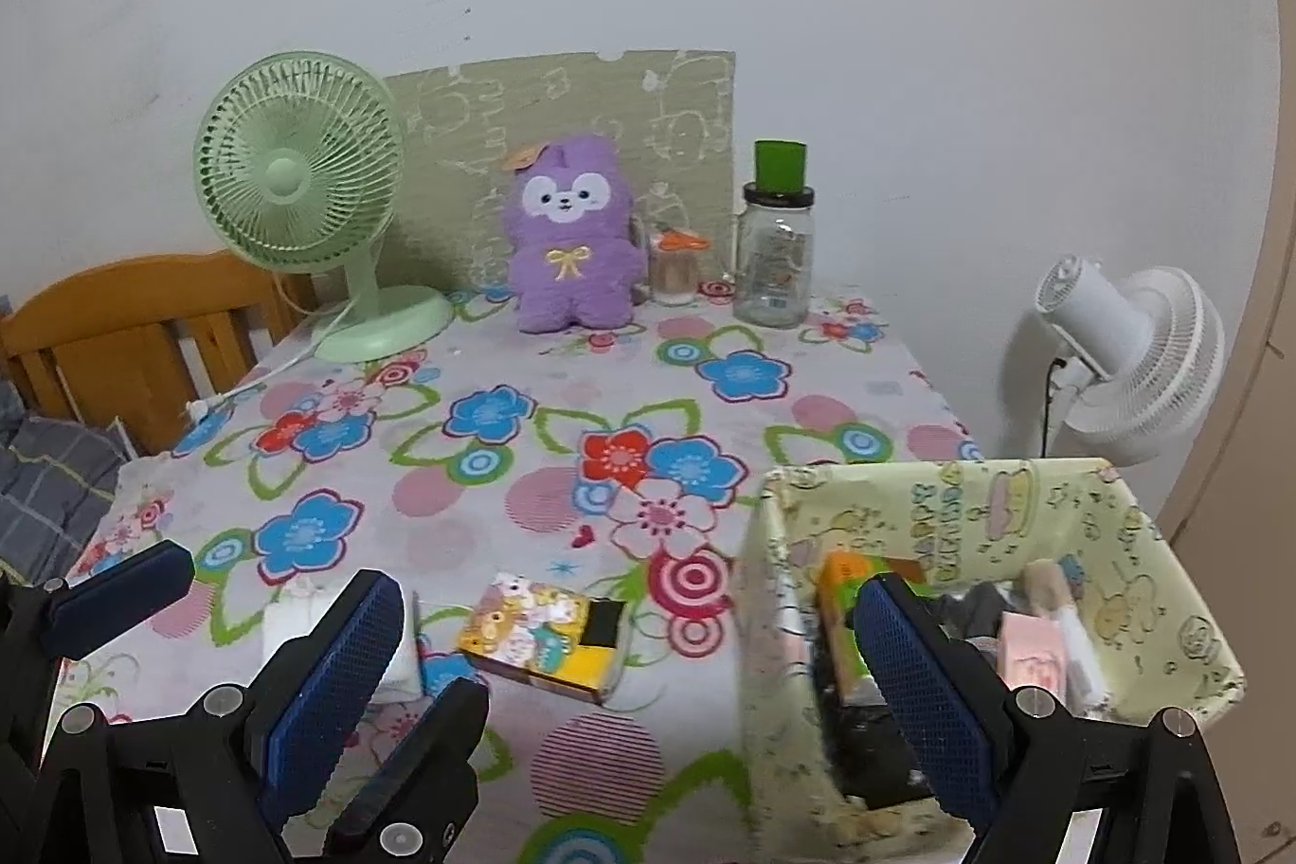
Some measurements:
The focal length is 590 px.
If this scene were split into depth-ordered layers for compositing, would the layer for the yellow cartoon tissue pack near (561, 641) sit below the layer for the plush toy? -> no
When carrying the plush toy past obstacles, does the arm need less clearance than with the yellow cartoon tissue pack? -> no
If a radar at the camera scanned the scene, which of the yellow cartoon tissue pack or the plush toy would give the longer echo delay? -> the plush toy
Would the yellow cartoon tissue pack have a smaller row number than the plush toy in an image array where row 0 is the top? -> no
